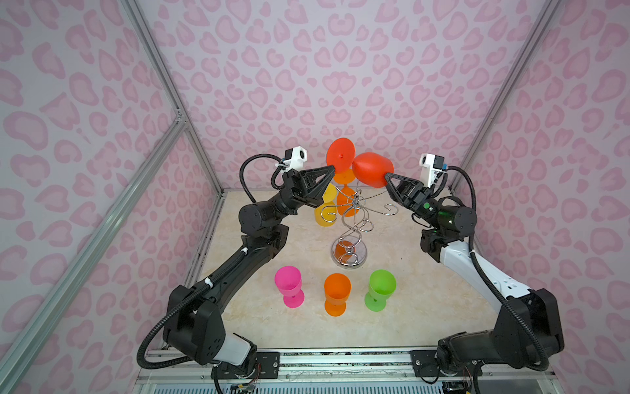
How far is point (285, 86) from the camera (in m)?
0.894
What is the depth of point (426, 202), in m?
0.590
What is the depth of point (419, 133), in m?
1.034
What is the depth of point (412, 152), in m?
1.116
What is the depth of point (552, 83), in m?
0.737
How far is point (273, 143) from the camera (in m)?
1.069
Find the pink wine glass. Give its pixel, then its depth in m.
(288, 279), 0.792 m
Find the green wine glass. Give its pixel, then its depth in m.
(383, 285), 0.807 m
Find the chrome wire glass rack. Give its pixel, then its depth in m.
(349, 251), 0.984 m
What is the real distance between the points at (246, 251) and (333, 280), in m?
0.332
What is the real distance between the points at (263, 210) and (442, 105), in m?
0.835
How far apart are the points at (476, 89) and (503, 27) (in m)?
0.185
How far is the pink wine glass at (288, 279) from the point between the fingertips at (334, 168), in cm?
43.4
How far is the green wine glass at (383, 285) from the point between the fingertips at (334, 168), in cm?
47.0
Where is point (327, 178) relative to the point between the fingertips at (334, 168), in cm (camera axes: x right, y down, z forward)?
-1.5, 2.2, -0.4
